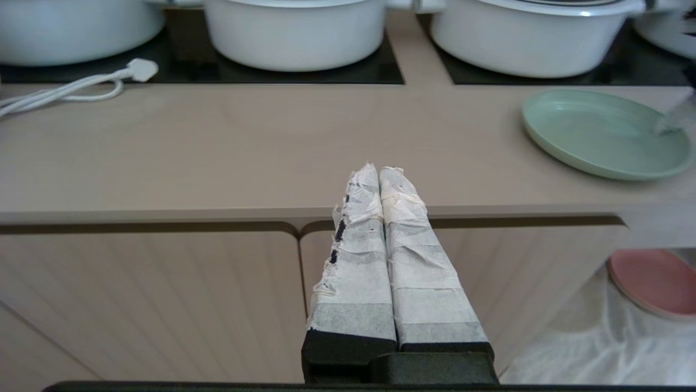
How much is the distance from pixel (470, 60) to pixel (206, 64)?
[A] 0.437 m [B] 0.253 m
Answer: A
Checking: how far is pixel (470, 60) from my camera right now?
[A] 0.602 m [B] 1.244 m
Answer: A
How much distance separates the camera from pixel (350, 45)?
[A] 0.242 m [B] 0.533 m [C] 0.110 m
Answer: B
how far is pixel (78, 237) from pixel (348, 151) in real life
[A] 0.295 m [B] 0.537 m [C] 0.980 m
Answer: A
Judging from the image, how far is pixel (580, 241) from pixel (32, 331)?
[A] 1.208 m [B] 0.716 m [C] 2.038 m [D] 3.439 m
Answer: B
